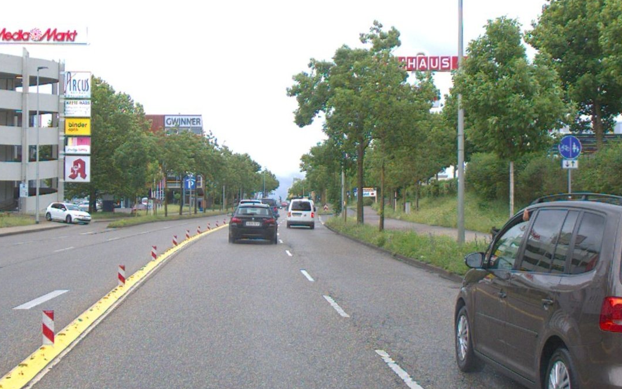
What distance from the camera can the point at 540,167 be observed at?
4795cm

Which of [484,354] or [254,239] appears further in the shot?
[254,239]

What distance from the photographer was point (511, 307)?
7.73 m

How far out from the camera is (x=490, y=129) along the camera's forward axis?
20870 millimetres

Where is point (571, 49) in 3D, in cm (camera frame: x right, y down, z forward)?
(1299, -693, 4815)

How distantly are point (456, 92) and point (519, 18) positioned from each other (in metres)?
2.19

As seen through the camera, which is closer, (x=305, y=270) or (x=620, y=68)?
(x=305, y=270)

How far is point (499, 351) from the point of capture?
8102 millimetres

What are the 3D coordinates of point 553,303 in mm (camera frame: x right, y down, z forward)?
(1678, 722, 6681)

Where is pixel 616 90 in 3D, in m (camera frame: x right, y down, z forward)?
(15.49, -5.04, 49.18)

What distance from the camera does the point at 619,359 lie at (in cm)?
555

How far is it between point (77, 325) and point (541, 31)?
42309mm

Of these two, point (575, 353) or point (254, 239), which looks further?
point (254, 239)

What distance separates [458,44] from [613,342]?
2036 centimetres

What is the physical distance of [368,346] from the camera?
10.4 m

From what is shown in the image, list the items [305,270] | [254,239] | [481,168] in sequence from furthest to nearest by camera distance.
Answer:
[481,168]
[254,239]
[305,270]

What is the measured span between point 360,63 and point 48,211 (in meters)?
34.4

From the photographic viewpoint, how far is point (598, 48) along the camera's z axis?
159 ft

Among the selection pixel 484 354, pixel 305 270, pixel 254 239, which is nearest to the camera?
pixel 484 354

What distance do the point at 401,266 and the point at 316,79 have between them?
25.7 m

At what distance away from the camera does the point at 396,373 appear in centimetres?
875

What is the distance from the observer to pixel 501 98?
19940 millimetres

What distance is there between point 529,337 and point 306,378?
2.14 metres
